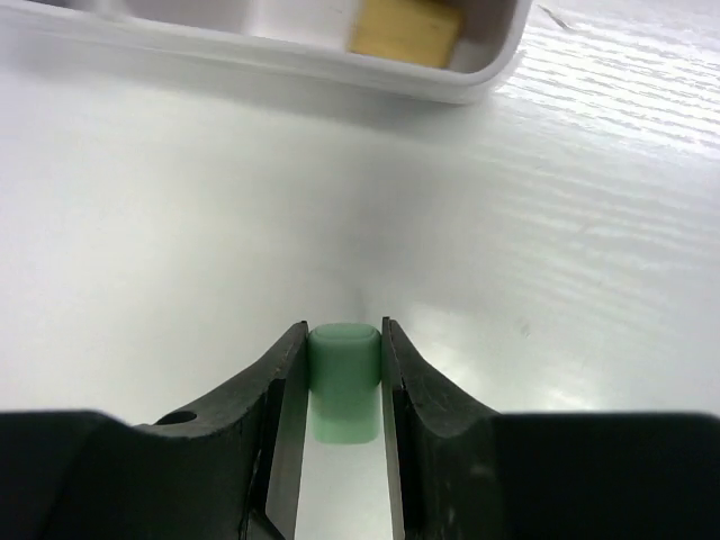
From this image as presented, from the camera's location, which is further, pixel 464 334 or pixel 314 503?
pixel 314 503

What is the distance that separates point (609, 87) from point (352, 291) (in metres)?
0.114

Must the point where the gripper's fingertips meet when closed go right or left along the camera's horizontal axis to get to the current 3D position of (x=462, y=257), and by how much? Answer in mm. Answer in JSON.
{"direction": "right", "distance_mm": 43}

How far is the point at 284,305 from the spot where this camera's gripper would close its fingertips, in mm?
51

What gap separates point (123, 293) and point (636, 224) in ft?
0.712

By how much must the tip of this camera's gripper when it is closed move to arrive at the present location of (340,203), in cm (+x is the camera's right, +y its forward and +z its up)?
(-0.3, 2.3, 4.6)

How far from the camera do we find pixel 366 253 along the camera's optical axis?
0.576 feet

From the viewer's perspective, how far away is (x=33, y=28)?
182mm

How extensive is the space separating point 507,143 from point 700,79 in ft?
0.189

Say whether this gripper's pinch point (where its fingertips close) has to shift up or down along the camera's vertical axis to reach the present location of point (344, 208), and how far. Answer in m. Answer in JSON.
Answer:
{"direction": "up", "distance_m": 0.044}

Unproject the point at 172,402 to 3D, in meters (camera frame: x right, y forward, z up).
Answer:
(-0.096, 0.223, -0.065)

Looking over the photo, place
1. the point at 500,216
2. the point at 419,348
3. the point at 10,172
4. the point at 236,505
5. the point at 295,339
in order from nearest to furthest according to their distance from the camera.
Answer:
the point at 236,505 < the point at 295,339 < the point at 500,216 < the point at 419,348 < the point at 10,172

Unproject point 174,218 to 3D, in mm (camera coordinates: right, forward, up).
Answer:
(-81, 192, 24)

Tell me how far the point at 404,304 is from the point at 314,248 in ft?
0.140

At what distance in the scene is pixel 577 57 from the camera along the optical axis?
140 mm

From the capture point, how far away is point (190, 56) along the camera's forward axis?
0.169m

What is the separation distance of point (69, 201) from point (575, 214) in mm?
215

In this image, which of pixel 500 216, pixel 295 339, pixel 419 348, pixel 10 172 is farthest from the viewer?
pixel 10 172

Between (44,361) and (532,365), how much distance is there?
0.807ft

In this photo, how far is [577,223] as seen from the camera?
6.05 inches

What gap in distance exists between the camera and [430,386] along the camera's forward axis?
3.53 inches

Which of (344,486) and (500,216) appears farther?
(344,486)

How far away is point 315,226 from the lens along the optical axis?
17.7cm

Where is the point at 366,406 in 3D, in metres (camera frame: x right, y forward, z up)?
(0.001, 0.142, -0.043)

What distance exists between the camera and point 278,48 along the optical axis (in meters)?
0.158

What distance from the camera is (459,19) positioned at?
0.466 feet

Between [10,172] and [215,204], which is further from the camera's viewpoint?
[10,172]
